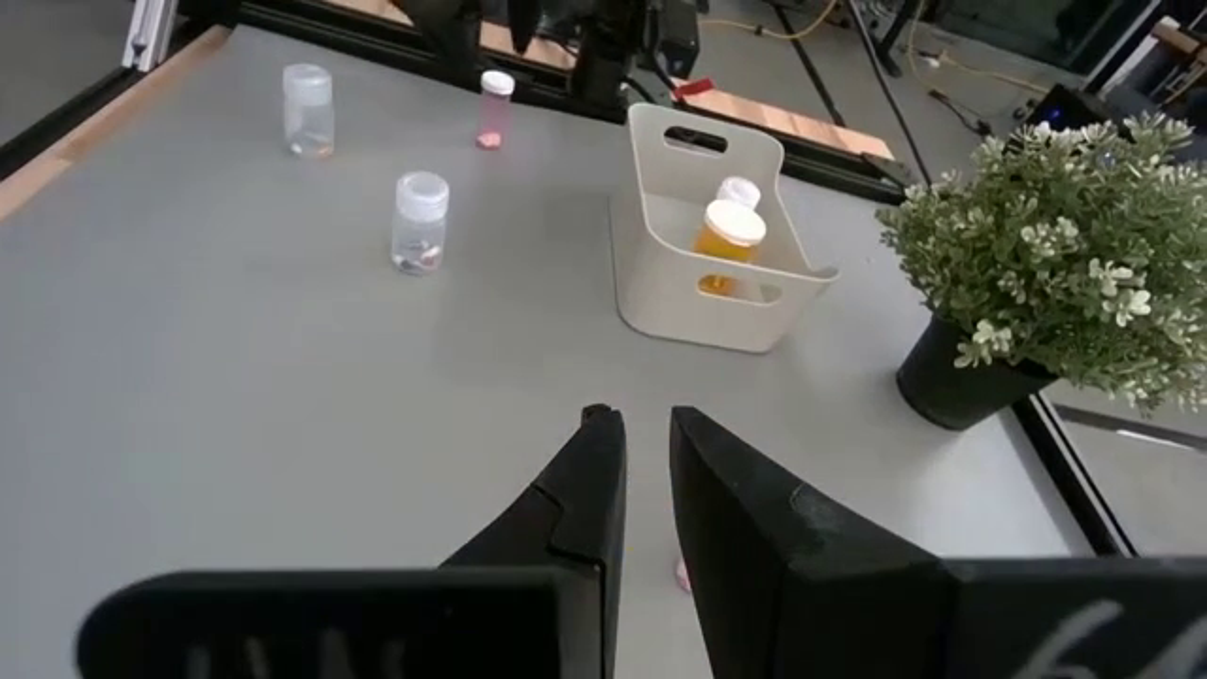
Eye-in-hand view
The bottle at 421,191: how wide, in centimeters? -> The bottle at 421,191: about 3.1 centimeters.
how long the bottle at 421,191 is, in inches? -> 2.6 inches, roughly.
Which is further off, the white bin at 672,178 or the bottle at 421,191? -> The white bin is deeper.
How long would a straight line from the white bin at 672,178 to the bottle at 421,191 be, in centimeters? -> Roughly 25.0 centimeters.
